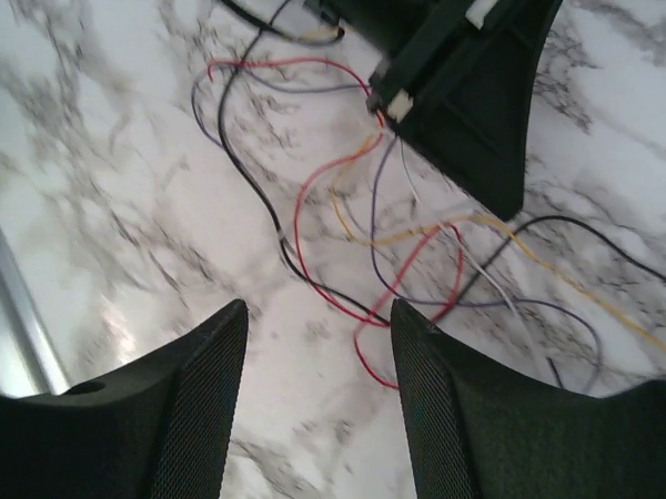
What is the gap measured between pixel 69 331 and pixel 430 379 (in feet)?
0.852

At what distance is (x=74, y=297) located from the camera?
0.908ft

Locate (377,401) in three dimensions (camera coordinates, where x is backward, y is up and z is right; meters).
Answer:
(-0.258, -0.091, 0.027)

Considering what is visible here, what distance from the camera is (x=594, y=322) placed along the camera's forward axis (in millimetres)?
271

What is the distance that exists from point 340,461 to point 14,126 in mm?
324

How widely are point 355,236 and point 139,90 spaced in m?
0.196

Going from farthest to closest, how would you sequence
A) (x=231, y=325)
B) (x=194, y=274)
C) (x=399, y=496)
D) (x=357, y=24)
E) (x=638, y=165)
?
1. (x=638, y=165)
2. (x=194, y=274)
3. (x=399, y=496)
4. (x=357, y=24)
5. (x=231, y=325)

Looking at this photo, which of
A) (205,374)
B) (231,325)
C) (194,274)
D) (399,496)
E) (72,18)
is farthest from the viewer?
(72,18)

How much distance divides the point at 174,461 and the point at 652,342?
296mm

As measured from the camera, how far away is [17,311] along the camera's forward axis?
27.6 cm

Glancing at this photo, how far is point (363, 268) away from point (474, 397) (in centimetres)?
21.4

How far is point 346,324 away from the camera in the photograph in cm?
27.2

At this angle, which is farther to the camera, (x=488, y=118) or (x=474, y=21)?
(x=488, y=118)

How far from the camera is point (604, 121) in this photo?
1.023 feet

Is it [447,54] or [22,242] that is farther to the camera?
[22,242]

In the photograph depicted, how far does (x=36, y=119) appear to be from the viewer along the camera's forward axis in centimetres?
31.5

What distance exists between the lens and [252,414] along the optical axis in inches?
10.09

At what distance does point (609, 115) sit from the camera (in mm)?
313

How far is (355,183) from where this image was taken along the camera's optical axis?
0.981ft

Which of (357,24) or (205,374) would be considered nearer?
(205,374)

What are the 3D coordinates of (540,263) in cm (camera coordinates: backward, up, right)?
(-28.2, -0.9, 13.4)

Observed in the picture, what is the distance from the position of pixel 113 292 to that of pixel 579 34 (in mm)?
384

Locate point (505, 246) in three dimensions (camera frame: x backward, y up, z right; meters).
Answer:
(-0.286, 0.002, 0.113)
